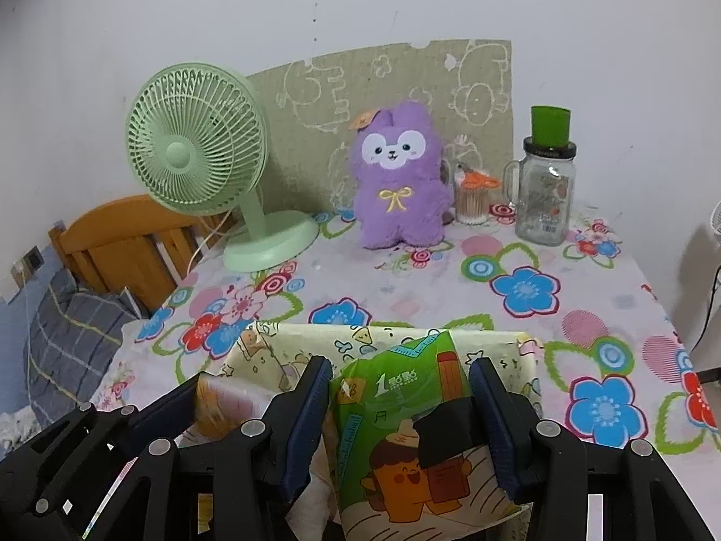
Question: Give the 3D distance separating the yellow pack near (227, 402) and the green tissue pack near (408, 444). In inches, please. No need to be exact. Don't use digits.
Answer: three inches

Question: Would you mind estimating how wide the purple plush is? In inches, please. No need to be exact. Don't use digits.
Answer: five inches

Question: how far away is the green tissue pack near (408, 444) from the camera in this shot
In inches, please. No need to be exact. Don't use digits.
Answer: four inches

